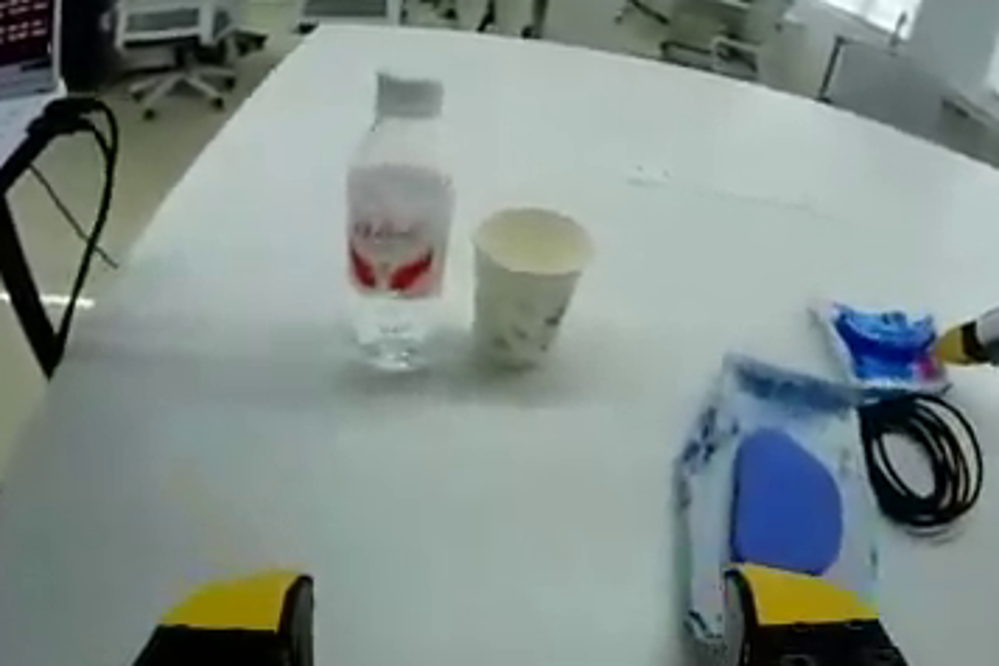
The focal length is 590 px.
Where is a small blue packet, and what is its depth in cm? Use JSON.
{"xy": [882, 342], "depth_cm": 43.0}
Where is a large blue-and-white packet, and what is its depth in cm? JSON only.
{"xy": [762, 513], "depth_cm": 30.1}
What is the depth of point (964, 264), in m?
0.665
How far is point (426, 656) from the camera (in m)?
0.228
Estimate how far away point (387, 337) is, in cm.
33.7
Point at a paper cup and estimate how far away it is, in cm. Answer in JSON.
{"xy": [527, 284], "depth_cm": 32.3}
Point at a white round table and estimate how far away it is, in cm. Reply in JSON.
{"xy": [303, 491], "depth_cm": 28.2}
